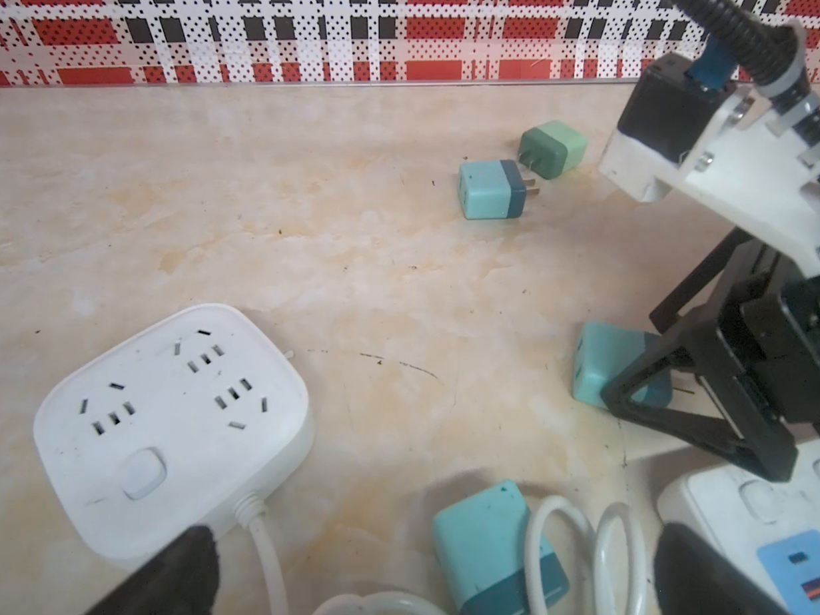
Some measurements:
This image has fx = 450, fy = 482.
Q: When rendering a z-buffer whose values increase with distance from the camera, which has the larger value, the white power strip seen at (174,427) or the teal plug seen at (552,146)? Answer in JSON.
A: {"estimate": "the teal plug"}
Q: Reading the scene left to right like a line of text, which comes first, the teal plug or the white power strip? Answer in JSON.
A: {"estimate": "the white power strip"}
Q: To get the white power strip sliding toward the teal plug, which side of it do I hit, left or right, camera view? Answer in JSON.
A: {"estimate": "left"}
Q: Under the rule 'ignore the white power strip unless it is the nearer of it and the teal plug to the lens', is the white power strip ignored? Answer in JSON.
A: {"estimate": "no"}
Q: Does a band rising from the image's bottom edge touch the white power strip before it touches the teal plug? Answer in JSON.
A: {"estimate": "yes"}
